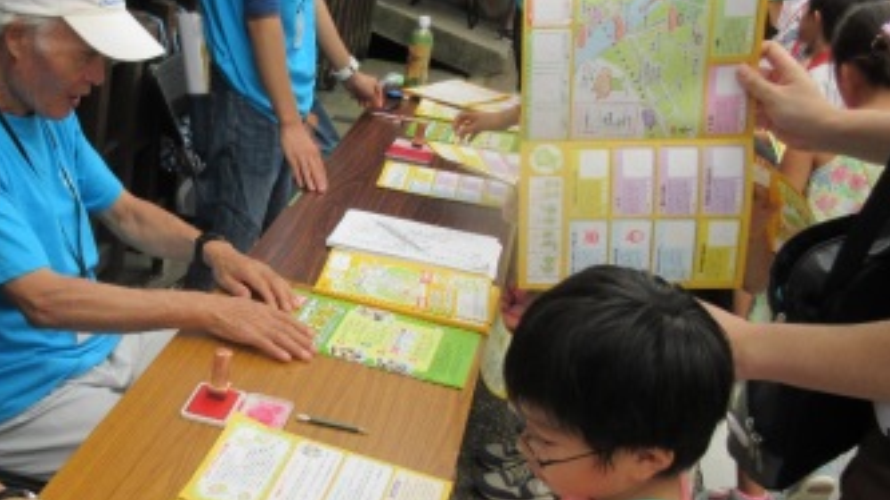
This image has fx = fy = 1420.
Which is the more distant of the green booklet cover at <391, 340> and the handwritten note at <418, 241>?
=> the handwritten note
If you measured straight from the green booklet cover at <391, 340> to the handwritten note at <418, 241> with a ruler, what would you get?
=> 0.390 m
